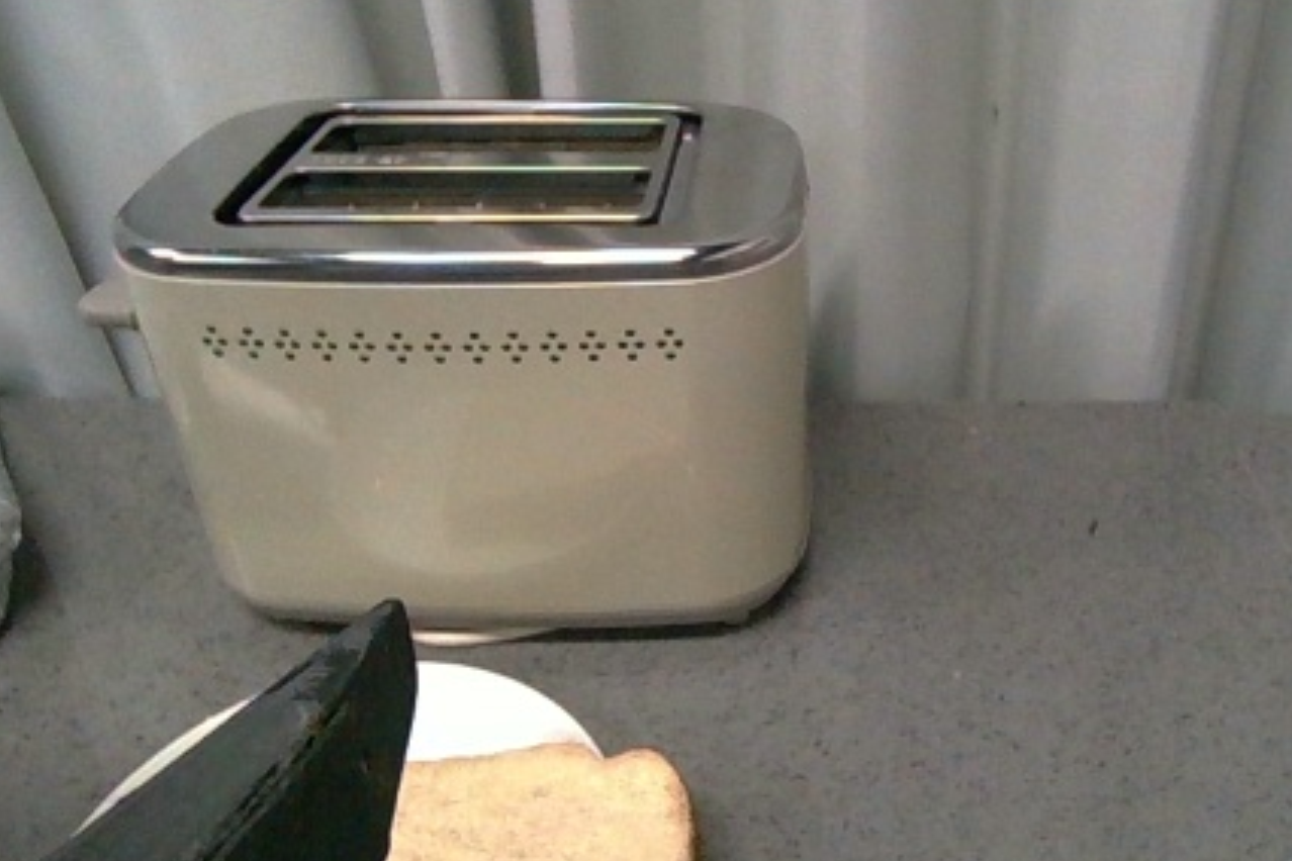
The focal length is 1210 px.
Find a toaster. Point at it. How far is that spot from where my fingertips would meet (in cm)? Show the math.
Where the fingertips would meet: at (881, 634), depth ≈ 10.0 cm
Toaster: at (477, 347), depth ≈ 42.1 cm
Forward = object depth − fingertip depth = 42.1 − 10.0 = 32.1 cm
Right of the fingertips ≈ -11.6 cm
Down from the fingertips ≈ -2.8 cm
Straight-line distance = √(forward² + right² + down²) = √(32.1² + (-11.6)² + (-2.8)²) = 34.2 cm
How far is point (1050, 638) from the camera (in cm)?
50.4
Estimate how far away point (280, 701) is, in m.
0.083
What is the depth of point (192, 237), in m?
0.419
